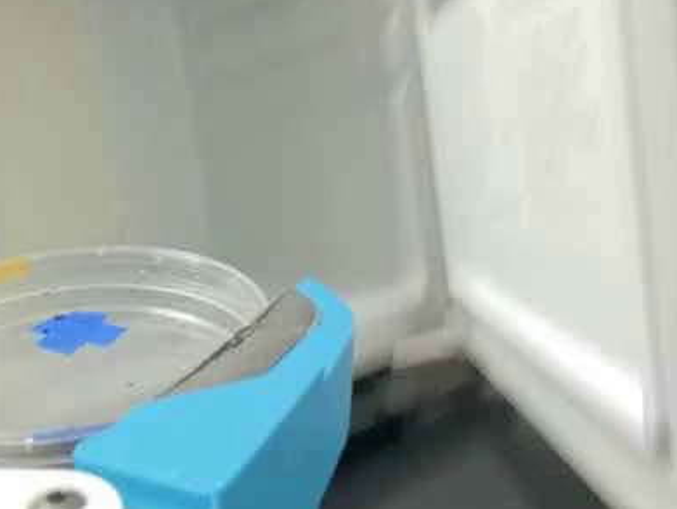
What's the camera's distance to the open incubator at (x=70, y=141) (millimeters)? 622 millimeters
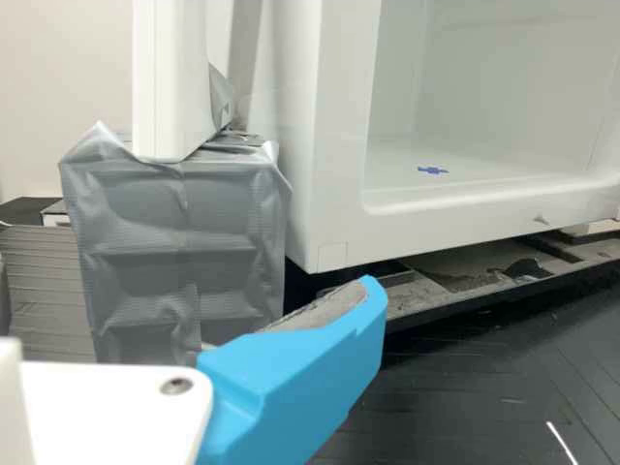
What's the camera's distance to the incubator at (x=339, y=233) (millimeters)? 236 millimeters
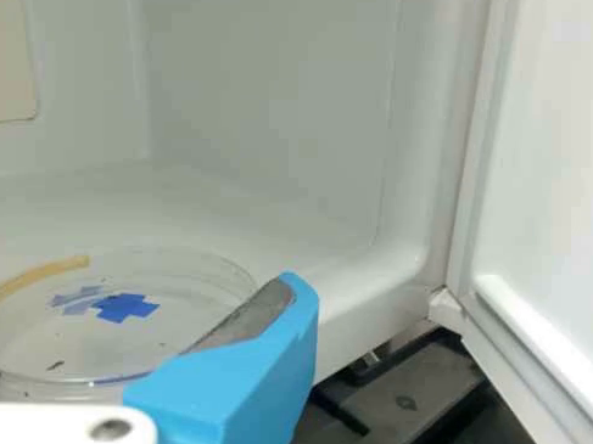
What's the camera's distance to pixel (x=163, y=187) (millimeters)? 391 millimeters
